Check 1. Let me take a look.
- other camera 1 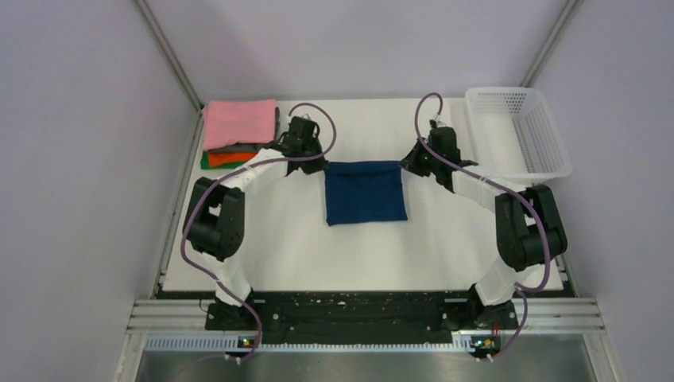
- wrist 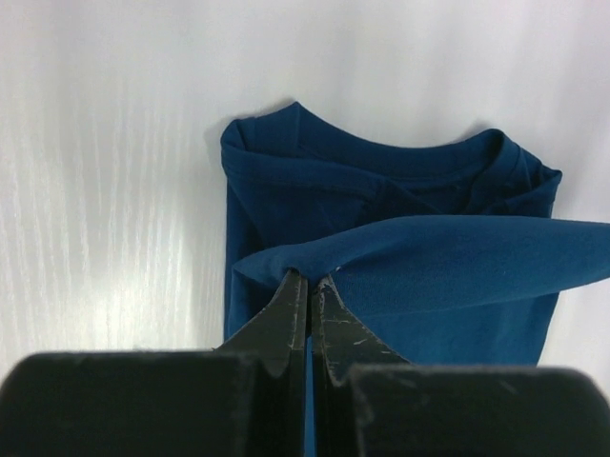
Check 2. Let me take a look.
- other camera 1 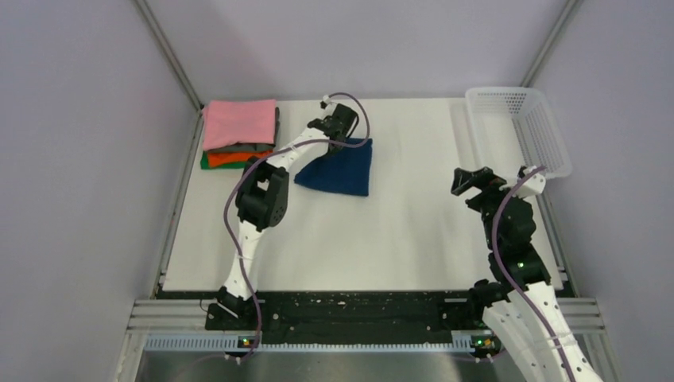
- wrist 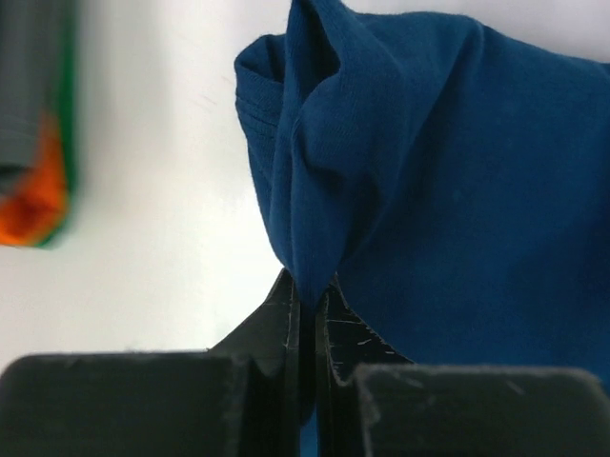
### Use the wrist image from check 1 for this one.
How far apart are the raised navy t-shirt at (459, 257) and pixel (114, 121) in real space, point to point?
approx. 16.3 centimeters

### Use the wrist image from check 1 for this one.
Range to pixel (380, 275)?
approx. 16.9 centimeters

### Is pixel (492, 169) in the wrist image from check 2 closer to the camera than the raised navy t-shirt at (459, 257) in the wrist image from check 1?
yes

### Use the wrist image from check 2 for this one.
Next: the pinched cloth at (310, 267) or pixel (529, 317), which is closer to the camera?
the pinched cloth at (310, 267)

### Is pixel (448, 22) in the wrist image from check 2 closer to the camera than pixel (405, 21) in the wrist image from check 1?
yes

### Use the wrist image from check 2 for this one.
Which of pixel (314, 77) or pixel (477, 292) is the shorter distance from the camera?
pixel (314, 77)

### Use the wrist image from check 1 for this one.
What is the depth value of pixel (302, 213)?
approx. 22.0 centimeters

